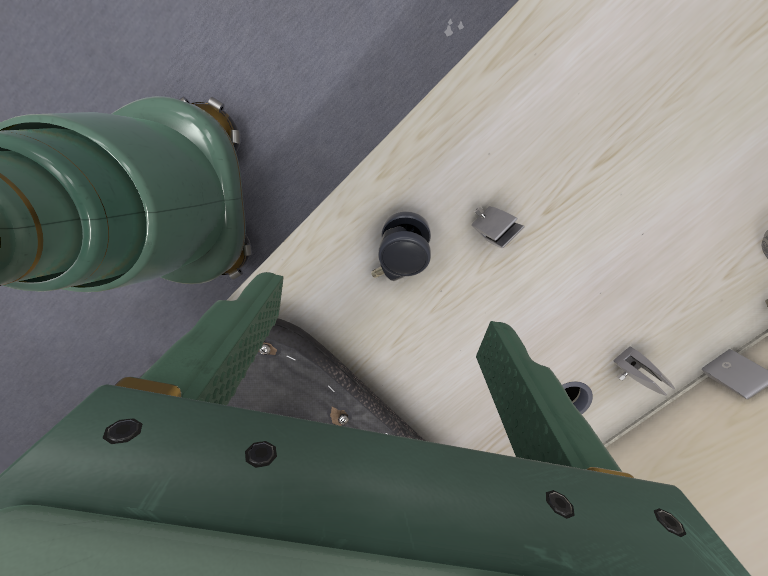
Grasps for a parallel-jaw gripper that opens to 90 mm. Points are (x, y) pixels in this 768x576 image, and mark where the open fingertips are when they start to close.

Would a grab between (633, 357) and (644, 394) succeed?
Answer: Yes

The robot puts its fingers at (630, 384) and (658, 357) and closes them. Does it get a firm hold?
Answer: Yes

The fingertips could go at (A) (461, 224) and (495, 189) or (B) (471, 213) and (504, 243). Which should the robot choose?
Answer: B

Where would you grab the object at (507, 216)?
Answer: [[473, 242], [515, 203]]

